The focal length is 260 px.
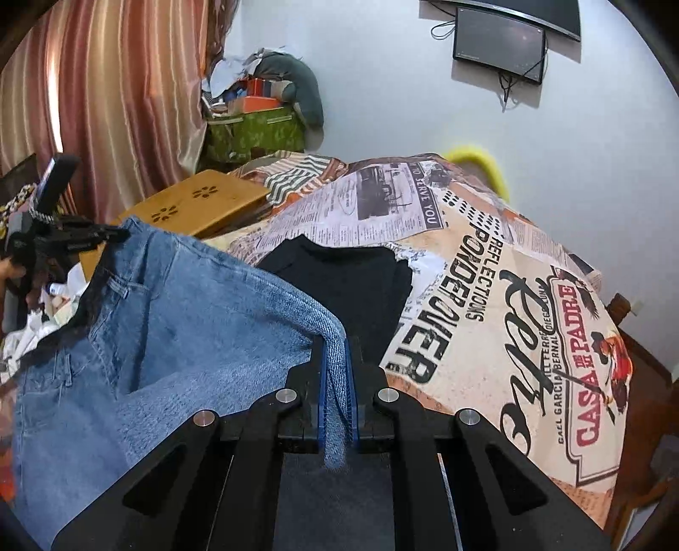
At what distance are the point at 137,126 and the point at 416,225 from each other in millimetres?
1591

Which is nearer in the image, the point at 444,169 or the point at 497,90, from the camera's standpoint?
the point at 444,169

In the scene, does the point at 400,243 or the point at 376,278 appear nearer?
the point at 376,278

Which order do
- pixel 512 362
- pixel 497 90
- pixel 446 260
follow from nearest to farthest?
pixel 512 362, pixel 446 260, pixel 497 90

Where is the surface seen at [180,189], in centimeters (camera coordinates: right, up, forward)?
(-46.2, 28.6, 66.9)

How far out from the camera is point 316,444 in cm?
6.3

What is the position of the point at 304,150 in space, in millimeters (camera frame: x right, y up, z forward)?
(-181, 872, 1571)

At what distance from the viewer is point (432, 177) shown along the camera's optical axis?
1.503 feet

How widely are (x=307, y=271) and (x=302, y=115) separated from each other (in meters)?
1.348

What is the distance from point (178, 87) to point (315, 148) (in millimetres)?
1003

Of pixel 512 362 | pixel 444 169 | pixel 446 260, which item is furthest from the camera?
pixel 444 169

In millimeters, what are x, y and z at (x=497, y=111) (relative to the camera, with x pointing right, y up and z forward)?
(726, 752, 791)

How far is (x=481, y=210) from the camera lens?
0.417 m

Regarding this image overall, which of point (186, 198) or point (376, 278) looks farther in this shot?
point (186, 198)

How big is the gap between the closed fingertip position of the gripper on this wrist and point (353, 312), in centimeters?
12.6

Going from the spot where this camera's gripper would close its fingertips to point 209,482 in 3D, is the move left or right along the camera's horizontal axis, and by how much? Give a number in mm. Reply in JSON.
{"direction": "left", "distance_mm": 33}

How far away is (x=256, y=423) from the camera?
64 mm

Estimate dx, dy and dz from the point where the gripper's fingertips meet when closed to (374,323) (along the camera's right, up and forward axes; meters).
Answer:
(0.038, -0.001, 0.109)

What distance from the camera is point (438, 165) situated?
498mm

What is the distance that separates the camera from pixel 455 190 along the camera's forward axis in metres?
0.435

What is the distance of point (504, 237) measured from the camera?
384 mm

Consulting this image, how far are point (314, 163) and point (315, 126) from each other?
72.7 centimetres

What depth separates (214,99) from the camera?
122.8cm

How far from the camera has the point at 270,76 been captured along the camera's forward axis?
1117 millimetres

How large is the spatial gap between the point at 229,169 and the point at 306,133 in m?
0.540

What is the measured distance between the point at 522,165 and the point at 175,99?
1.899 m

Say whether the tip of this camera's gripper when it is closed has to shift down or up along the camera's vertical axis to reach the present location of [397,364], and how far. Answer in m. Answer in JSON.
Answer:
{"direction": "down", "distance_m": 0.035}
